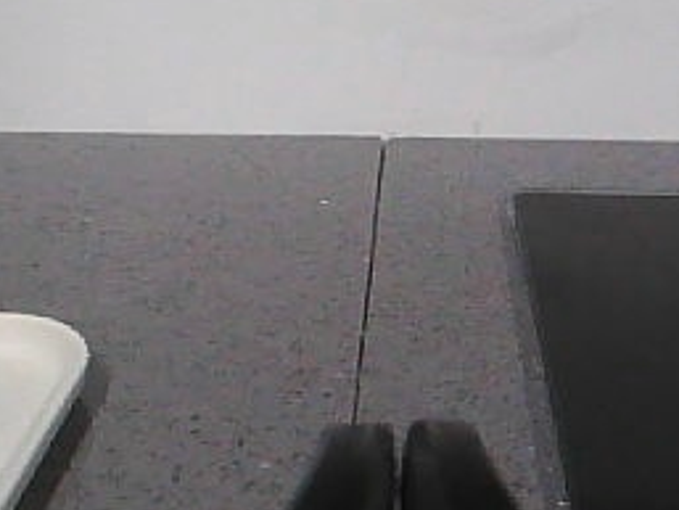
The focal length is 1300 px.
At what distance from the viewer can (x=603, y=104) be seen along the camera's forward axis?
0.680 metres

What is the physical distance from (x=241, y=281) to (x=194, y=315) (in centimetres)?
3.9

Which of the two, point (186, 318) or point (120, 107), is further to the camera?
point (120, 107)

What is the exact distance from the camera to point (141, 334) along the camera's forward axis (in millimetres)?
468

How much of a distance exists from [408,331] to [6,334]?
0.458 feet

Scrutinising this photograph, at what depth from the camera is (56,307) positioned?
0.490m

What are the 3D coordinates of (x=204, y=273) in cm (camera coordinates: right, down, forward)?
(-5.3, 0.7, 52.5)

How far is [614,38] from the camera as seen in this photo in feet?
2.187

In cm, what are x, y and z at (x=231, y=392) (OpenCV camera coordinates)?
(-3.4, 4.5, 42.6)

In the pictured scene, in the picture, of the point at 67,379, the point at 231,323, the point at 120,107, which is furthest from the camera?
the point at 120,107

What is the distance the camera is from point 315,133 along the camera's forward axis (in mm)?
695

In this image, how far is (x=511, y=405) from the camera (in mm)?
413

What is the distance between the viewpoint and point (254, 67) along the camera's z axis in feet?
2.231

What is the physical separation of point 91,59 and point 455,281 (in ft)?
0.873

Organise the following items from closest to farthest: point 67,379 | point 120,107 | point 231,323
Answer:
point 67,379
point 231,323
point 120,107

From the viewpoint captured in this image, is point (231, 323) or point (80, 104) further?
point (80, 104)

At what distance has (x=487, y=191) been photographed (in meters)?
0.614

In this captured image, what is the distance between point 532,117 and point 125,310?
0.932ft

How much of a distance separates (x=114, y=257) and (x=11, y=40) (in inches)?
7.65

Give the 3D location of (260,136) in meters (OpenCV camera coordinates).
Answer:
(-0.042, -0.064, 0.697)

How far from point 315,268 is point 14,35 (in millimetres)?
247

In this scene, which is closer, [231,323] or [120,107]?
[231,323]

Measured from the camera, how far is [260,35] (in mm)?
673
